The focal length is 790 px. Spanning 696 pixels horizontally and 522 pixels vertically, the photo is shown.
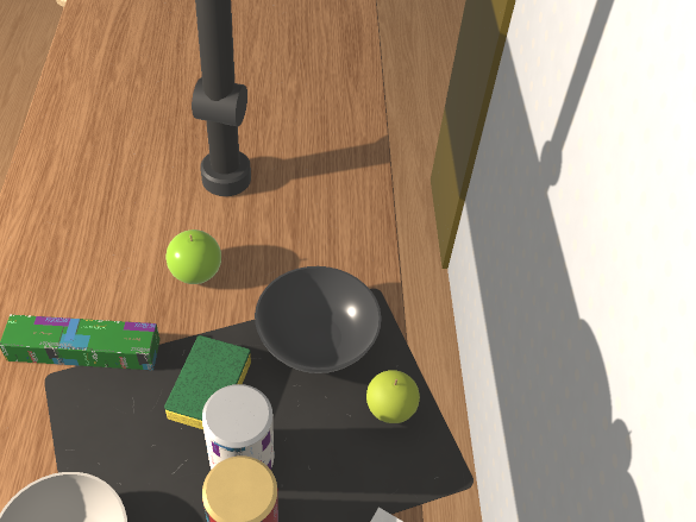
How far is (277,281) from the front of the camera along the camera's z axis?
3.321 ft

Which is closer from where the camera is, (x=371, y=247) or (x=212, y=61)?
(x=212, y=61)

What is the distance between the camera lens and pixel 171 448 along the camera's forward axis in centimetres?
91.1

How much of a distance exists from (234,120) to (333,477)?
47.9cm

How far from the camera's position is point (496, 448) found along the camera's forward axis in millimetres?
1733

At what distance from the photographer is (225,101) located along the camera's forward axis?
1.043 meters

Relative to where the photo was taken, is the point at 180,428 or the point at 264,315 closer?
the point at 180,428

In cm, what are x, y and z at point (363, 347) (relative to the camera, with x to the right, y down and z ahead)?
(1.9, 10.7, 98.3)

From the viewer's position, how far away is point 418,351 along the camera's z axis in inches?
84.02

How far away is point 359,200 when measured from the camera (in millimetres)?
1180

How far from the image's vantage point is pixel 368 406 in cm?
96.3

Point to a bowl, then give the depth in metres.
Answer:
(318, 319), 1.034 metres

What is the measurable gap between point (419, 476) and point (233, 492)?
0.240 m

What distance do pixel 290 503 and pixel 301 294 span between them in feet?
0.906

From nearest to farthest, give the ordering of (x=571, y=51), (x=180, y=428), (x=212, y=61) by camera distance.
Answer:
(x=180, y=428) → (x=212, y=61) → (x=571, y=51)

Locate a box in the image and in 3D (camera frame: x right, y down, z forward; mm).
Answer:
(80, 341), at (-326, 99, 950)

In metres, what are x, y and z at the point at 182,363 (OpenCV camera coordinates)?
(-0.207, 0.128, 0.984)

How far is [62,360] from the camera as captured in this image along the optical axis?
3.161 ft

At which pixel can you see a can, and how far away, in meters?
(238, 425), 0.815 meters

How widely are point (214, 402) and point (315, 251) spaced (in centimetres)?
34.0
